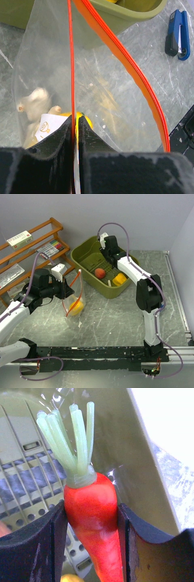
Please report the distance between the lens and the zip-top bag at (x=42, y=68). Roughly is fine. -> 14 inches
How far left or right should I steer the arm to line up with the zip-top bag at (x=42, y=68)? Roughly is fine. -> 3 inches to the left
